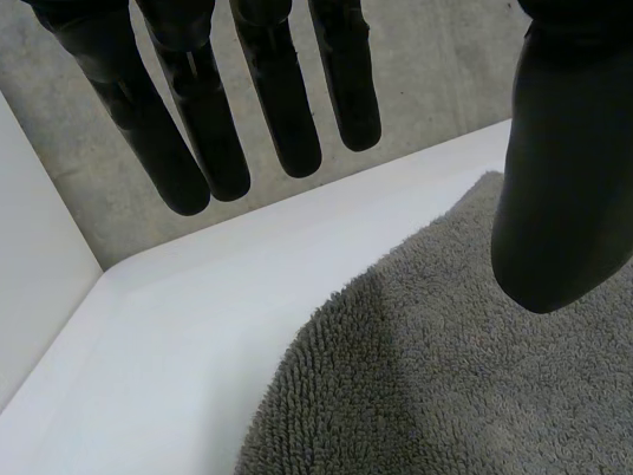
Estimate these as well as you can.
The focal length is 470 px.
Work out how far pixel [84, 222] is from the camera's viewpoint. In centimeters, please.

Estimated at 65.5 cm.

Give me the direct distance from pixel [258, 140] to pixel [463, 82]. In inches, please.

Roughly 12.0 in in a straight line.

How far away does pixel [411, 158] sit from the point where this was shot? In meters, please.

Its depth is about 0.655 m.

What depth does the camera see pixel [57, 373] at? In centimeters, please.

It's 40.6 cm away.

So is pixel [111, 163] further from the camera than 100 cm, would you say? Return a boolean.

false

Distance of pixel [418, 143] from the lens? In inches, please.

Maybe 26.8 in.

